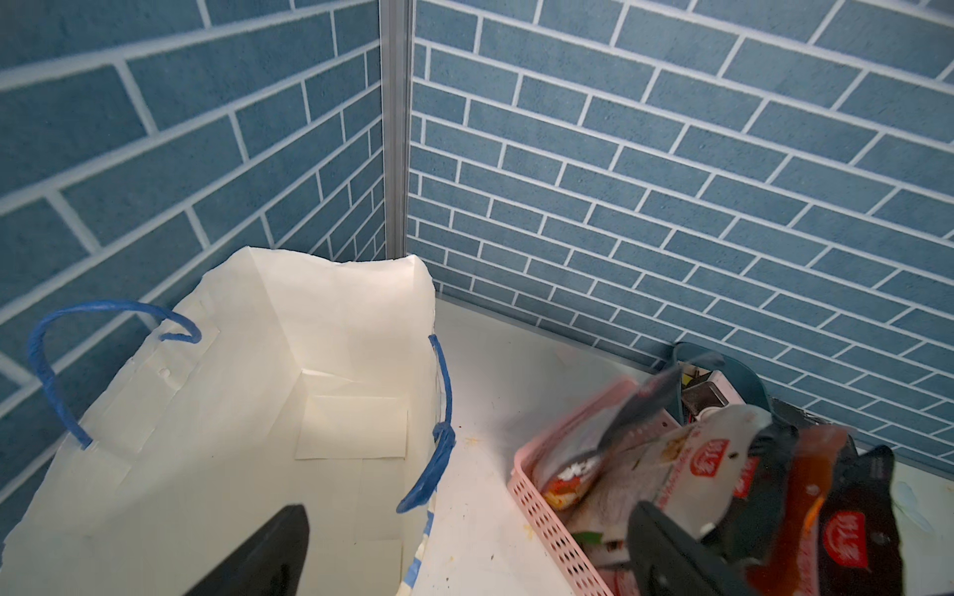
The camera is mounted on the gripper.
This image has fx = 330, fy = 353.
Query: Along the approach direction, how far must the gripper still advance to reach the bag at (243, 423)? [mm] Tell me briefly.
Result: 202mm forward.
Query: How far left or right of the fingertips is the bag at (243, 423)? [mm] Answer in a sentence.
Result: That's 232mm left.
